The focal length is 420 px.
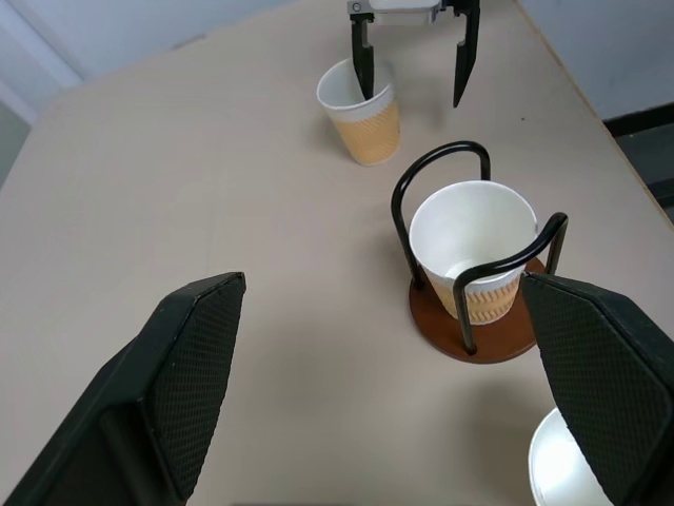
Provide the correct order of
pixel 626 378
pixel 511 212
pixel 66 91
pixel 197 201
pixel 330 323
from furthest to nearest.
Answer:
1. pixel 66 91
2. pixel 197 201
3. pixel 330 323
4. pixel 511 212
5. pixel 626 378

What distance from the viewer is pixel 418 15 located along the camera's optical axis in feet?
1.051

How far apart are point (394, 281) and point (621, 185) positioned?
200 mm

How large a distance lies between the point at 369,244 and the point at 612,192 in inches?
7.97

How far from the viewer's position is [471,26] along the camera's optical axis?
0.326 meters

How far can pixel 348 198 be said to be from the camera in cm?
40.9

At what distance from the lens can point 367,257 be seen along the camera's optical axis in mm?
369

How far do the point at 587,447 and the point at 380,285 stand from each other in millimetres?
274

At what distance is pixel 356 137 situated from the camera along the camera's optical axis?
384 millimetres

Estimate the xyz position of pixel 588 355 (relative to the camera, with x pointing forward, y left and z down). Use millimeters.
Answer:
(76, -47, 19)

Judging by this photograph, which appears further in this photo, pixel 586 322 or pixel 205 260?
pixel 205 260

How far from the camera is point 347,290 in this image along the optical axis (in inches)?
14.12

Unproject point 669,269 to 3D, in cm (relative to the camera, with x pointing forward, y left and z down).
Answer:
(28.9, -23.4, 1.0)

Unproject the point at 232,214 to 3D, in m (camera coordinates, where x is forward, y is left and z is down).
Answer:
(0.455, 0.115, -0.044)

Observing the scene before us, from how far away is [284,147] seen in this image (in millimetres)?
478

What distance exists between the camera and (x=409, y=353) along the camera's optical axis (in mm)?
315

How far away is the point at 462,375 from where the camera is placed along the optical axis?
294 millimetres

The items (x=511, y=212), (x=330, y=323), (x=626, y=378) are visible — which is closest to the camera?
(x=626, y=378)

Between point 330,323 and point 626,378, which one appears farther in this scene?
point 330,323

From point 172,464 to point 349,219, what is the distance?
0.340 meters

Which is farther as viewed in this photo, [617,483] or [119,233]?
[119,233]

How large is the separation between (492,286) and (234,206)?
0.309 meters

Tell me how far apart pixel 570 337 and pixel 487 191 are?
190mm
